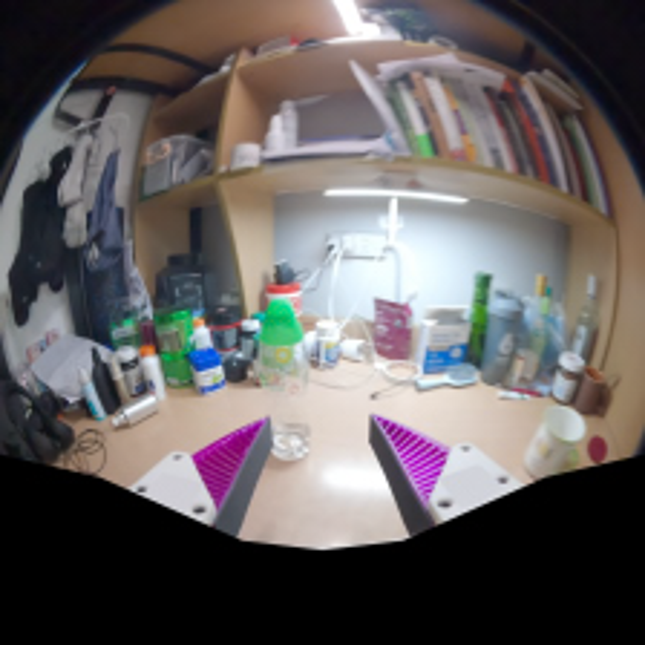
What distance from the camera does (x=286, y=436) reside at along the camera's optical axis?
1.042ft

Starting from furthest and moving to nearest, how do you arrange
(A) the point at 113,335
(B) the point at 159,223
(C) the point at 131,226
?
1. (B) the point at 159,223
2. (C) the point at 131,226
3. (A) the point at 113,335

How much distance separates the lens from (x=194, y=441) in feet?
1.123

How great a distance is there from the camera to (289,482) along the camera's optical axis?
28.6 centimetres

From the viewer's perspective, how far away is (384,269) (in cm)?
77.3

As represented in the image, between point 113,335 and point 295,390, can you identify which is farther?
point 113,335

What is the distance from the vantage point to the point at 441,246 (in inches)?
27.82

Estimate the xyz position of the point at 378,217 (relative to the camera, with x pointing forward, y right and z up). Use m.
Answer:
(0.731, 0.175, 0.326)

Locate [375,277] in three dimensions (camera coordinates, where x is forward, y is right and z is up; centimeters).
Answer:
(78.6, 16.9, 13.9)

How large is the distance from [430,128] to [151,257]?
2.803ft

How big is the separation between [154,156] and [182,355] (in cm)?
55.6

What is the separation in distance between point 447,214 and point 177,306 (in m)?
0.798

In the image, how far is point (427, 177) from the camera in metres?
0.415

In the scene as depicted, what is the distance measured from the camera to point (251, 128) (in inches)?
19.61

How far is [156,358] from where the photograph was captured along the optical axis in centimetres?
44.5

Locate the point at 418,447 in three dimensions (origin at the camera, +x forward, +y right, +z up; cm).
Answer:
(10.2, 4.5, -6.0)

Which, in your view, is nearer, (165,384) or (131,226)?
(165,384)

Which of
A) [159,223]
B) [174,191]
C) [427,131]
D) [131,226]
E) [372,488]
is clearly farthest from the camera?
[159,223]

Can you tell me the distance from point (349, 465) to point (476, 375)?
0.392 m

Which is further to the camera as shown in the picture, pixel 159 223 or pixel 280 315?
pixel 159 223

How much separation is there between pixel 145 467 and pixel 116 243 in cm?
55.6

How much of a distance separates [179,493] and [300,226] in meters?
0.828

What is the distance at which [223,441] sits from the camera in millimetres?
111
